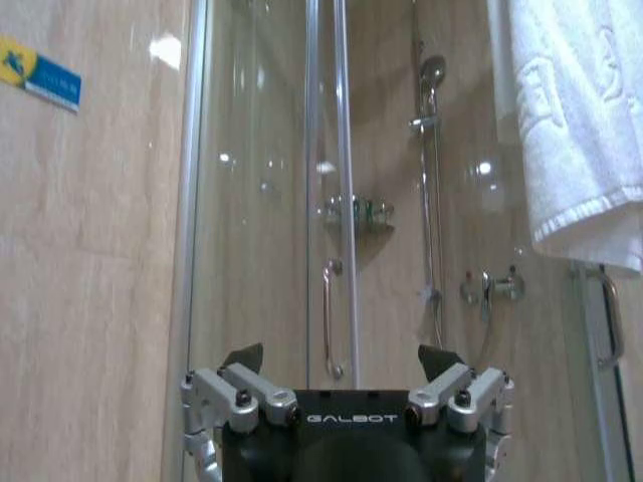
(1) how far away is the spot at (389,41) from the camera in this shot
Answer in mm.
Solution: Approximately 1507mm.
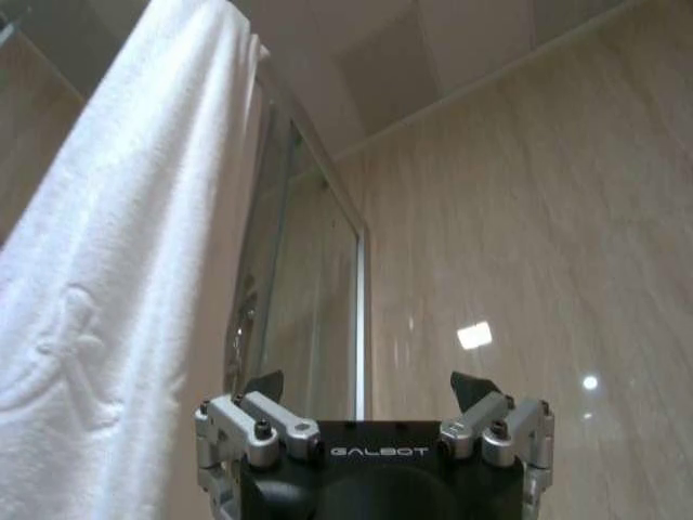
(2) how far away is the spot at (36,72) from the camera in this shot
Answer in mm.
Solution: Approximately 1149mm.
